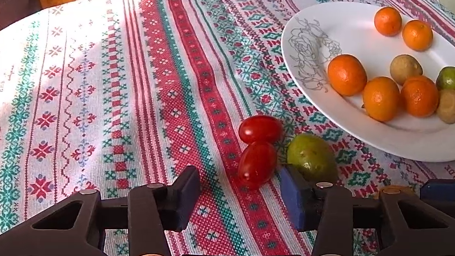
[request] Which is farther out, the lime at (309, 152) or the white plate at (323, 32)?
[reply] white plate
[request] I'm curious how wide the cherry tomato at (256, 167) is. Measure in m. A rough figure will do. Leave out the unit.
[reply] 0.02
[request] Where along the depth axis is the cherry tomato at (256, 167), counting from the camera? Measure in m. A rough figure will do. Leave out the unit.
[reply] 0.17
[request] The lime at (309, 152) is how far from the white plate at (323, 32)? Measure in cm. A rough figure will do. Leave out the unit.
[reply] 15
